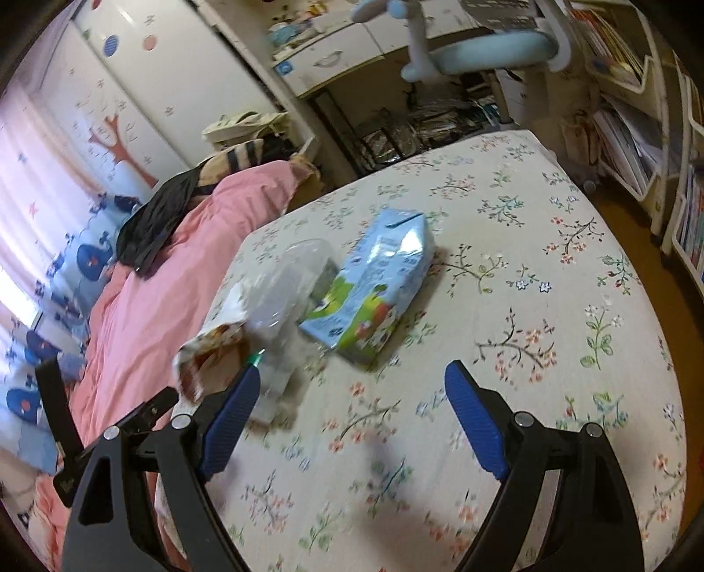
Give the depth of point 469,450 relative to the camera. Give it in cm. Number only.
12
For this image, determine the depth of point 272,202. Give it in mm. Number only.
571
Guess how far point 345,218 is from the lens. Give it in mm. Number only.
340
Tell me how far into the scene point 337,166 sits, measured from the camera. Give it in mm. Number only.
1127
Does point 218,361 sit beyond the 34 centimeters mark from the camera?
No.
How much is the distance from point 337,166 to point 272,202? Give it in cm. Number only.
68
